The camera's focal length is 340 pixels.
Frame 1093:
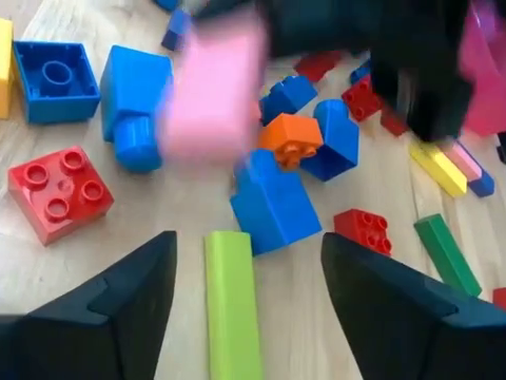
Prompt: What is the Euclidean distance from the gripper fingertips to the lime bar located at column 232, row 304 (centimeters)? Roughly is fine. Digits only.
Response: 7

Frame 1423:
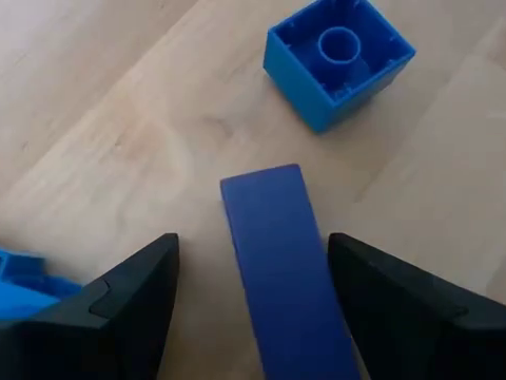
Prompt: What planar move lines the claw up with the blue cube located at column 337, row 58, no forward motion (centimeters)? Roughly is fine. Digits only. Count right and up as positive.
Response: [3, 6]

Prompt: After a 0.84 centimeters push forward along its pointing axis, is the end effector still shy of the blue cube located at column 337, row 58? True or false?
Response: True.

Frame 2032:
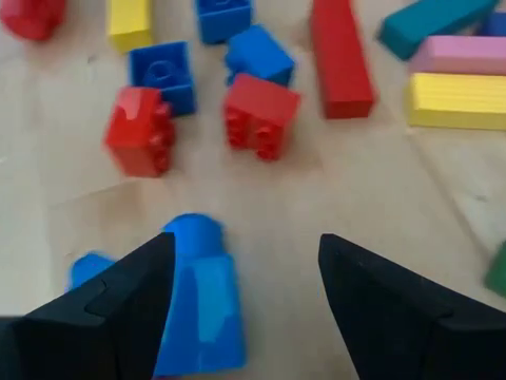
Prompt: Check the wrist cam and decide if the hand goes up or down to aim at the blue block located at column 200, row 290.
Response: down

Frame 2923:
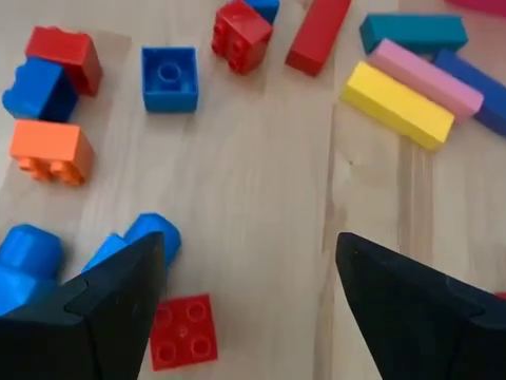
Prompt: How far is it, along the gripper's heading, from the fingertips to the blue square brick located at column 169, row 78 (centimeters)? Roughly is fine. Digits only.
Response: 12

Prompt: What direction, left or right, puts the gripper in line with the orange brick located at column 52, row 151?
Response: left

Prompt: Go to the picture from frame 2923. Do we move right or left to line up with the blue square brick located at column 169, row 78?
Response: left

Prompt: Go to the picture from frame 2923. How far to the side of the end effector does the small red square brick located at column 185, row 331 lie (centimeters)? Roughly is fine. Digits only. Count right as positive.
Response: -3

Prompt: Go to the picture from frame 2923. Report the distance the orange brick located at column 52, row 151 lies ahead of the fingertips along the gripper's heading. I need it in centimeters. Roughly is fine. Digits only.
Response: 7

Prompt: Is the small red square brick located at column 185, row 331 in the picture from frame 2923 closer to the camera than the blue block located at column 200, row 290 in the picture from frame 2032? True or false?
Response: False.

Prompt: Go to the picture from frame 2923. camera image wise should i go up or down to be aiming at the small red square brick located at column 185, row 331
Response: down

